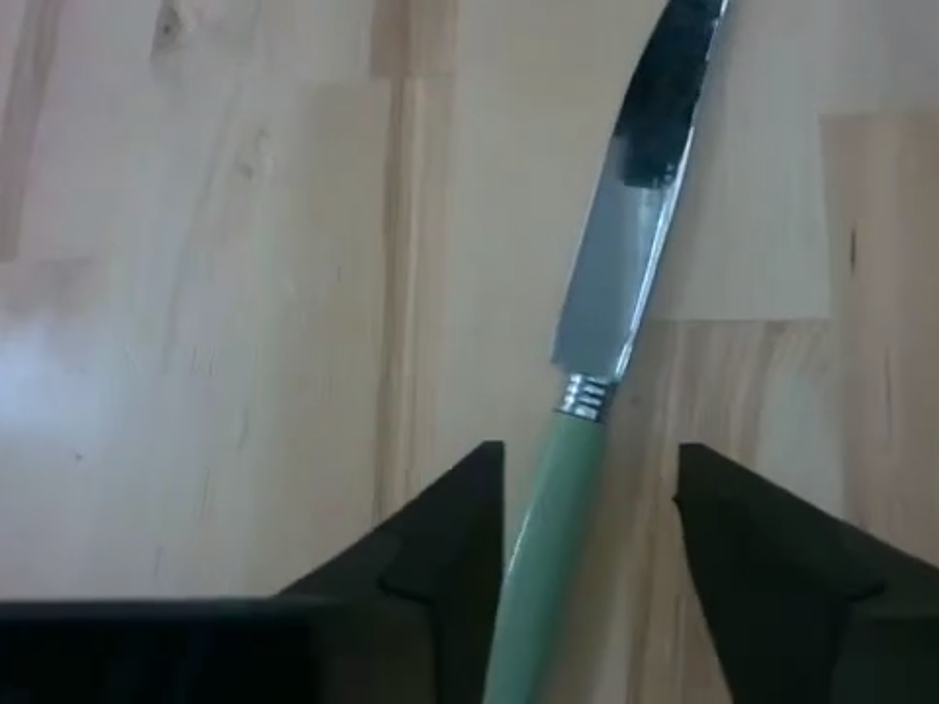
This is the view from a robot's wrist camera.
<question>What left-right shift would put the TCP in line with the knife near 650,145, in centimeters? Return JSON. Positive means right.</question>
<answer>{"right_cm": 1.6}</answer>
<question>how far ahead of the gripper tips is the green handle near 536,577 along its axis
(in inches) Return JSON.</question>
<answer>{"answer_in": 0.4}</answer>
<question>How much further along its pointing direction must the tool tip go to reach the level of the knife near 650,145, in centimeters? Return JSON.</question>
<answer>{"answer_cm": 5.8}</answer>
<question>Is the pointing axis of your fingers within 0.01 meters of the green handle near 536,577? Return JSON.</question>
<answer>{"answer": false}</answer>
